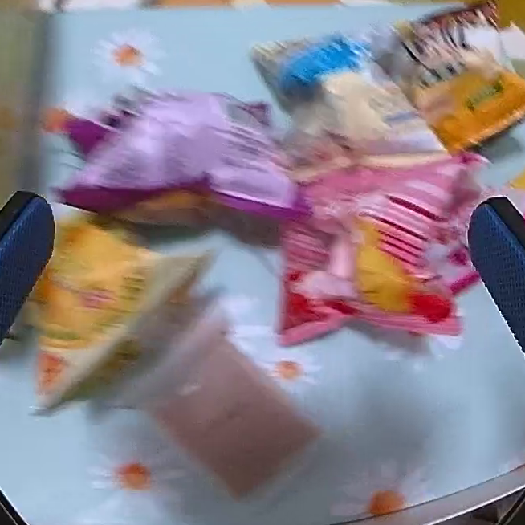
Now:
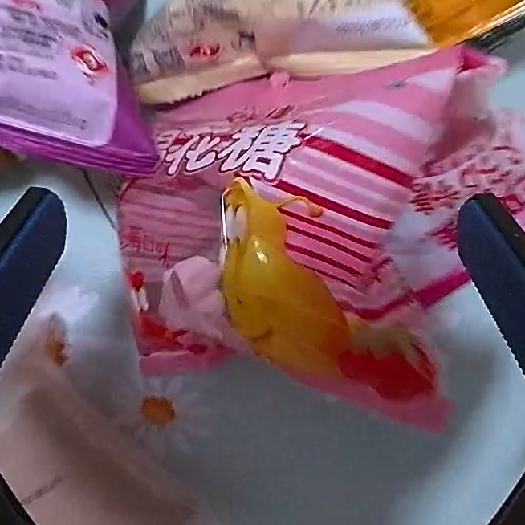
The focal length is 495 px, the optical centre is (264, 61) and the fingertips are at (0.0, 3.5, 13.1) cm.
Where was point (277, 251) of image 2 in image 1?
[379, 251]
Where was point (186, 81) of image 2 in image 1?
[316, 171]
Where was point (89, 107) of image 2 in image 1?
[278, 186]
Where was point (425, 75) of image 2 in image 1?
[444, 167]
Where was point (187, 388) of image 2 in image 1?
[306, 353]
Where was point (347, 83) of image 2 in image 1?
[403, 172]
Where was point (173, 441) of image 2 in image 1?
[298, 389]
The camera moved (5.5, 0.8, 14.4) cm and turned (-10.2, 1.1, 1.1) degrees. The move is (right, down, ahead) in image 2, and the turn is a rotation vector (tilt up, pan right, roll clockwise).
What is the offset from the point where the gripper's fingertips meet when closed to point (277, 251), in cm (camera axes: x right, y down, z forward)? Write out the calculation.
In image 1: (379, 251)
Lens distortion: too large to triangulate
Depth by eye: about 11.0 cm
Right of the camera: about 0.3 cm
Down from the camera: about 4.5 cm
From the fingertips = (right, down, depth) - fingertips = (0.3, 4.5, 11.0) - (0.0, 3.5, 13.1) = (0.3, 1.0, -2.1) cm
Between the fingers? yes
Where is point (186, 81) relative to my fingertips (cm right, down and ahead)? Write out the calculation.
In image 1: (316, 171)
Lens distortion: small
With the camera's turn undone = (316, 171) rotated by (10.2, -1.1, -1.1) degrees = (307, 80)
Disparity in x = 307 - 186 = 121 px
Pixels from centre = 307 - 264 = 43 px
Depth = (focal length * move right - pixels from centre * move ahead) / disparity = (495 * 5.5 - 43 * 14.4) / 121 = (2722.5 - 619.2) / 121 = 2103.3 / 121 = 17.4 cm
Right of the camera = (x - centre x) * depth / focal length = (186 - 264) * 17.4 / 495 = -2.7 cm
Down from the camera = (y - centre y) * depth / focal length = (81 - 61) * 17.4 / 495 = 0.7 cm
From the fingertips = (right, down, depth) - fingertips = (-2.7, 0.7, 17.4) - (0.0, 3.5, 13.1) = (-2.7, -2.8, 4.3) cm
Between the fingers? no
